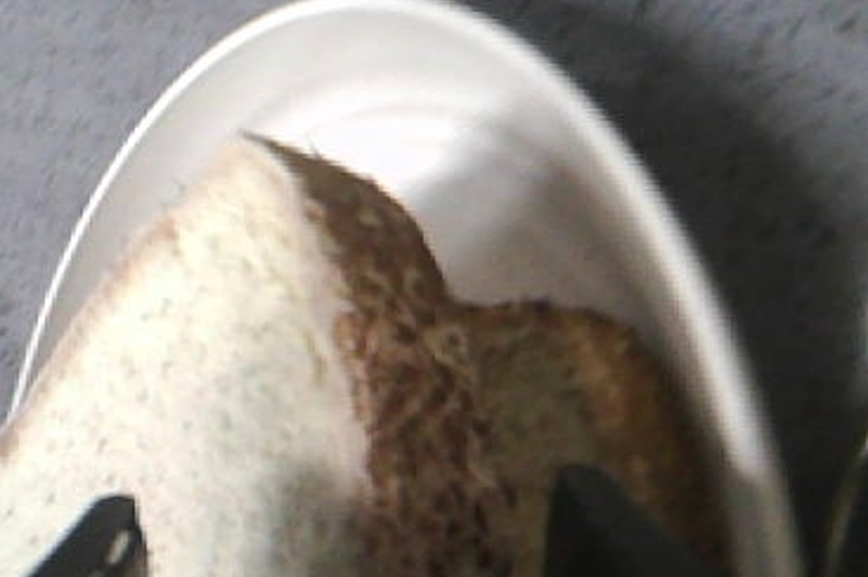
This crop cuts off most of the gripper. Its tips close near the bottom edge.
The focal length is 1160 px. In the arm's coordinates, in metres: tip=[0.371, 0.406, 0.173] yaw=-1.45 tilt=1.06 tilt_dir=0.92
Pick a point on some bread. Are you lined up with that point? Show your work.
Bread: at (332, 438)
Spot straight below the gripper: (362, 571)
Error right in the image: about -0.005 m
Error up in the image: about 0.014 m
Image right, in the arm's axes = (cos(yaw), sin(yaw)) = (cos(-1.45), sin(-1.45)) = (0.121, -0.993)
Image up, in the arm's axes = (-sin(yaw), cos(yaw)) = (0.993, 0.121)
Move = error right * image right + error up * image up = -0.005 * (0.121, -0.993) + 0.014 * (0.993, 0.121) = (0.013, 0.007) m
Goal = tip + move = (0.371, 0.406) + (0.013, 0.007) = (0.384, 0.413) m
Length of the move = sqrt(0.013^2 + 0.007^2) = 0.015 m
Lined up (within 0.02 m)? 0.015 < 0.02, so yes
